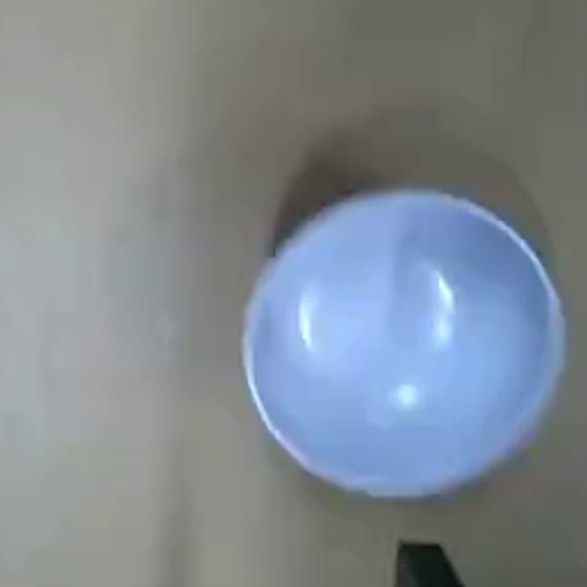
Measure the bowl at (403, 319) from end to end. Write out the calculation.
Actual size ≈ 13.8 cm
Endpoints: (244, 344), (563, 344)
Size in the image = 563 - 244 = 319 px
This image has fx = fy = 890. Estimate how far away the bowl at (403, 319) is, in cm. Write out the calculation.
Depth = focal length · actual size / size in the image = 890 · 13.8 / 319 = 38.5 cm
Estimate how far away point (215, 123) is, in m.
0.41
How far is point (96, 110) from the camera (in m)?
0.41
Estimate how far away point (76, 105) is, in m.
0.41
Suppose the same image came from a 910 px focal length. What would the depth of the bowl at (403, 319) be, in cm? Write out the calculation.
Depth = focal length · actual size / size in the image = 910 · 13.8 / 319 = 39.4 cm
